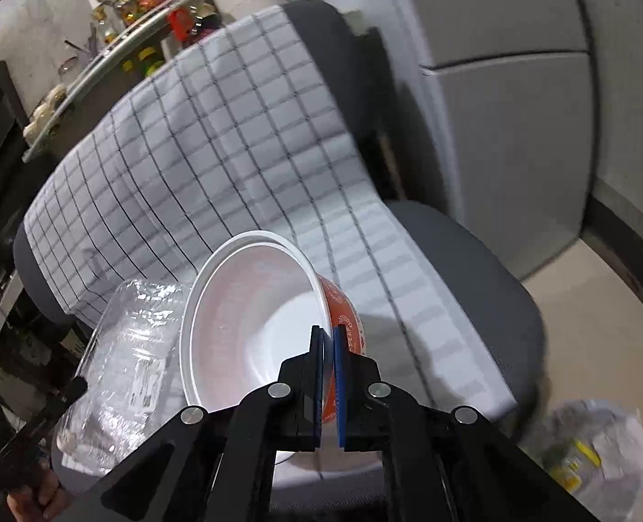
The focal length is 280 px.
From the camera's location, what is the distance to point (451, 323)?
0.210 metres

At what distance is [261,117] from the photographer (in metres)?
0.352

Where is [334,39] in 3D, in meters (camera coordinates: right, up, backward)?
(0.017, 0.313, -0.305)

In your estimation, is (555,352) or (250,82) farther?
(555,352)

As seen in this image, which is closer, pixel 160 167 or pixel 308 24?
pixel 308 24

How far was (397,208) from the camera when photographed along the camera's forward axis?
1.204 ft

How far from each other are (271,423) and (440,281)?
220 millimetres

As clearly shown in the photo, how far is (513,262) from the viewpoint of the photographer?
0.601m

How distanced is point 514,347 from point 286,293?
18.0cm

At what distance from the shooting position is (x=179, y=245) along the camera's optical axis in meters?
0.433

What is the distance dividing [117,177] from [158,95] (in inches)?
5.76

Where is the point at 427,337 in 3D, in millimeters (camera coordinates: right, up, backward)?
(87, -63, -214)

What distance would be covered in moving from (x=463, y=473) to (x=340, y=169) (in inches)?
15.55

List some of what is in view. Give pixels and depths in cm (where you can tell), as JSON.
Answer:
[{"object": "cluttered shelf", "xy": [110, 42]}, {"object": "lined trash bin", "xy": [592, 451]}, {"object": "grey office chair", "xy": [474, 265], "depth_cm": 24.3}]

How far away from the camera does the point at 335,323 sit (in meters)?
0.120

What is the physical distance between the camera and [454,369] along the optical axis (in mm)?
182

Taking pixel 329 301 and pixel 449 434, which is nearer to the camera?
pixel 449 434

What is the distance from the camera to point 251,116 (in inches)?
13.84
